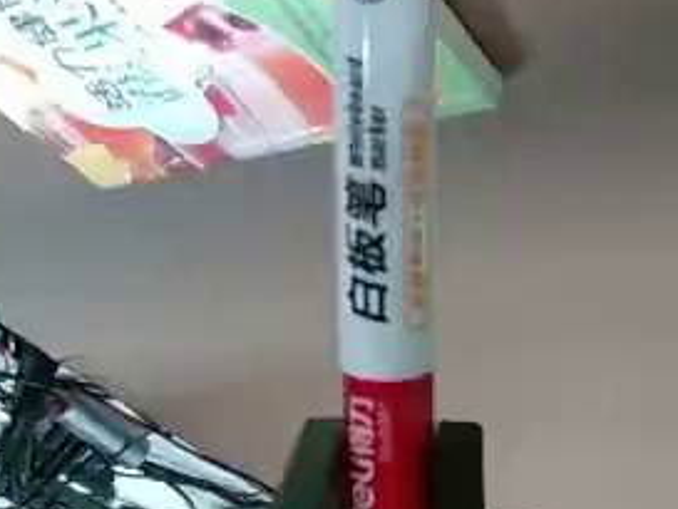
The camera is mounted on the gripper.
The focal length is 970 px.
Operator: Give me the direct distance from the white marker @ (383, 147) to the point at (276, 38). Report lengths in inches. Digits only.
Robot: 9.9
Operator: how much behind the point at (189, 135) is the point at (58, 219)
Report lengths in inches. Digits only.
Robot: 5.5
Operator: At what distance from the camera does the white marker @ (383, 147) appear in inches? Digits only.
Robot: 4.9
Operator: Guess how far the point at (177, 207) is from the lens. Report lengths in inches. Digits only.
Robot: 20.6
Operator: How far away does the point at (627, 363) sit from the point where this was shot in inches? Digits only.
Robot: 19.8
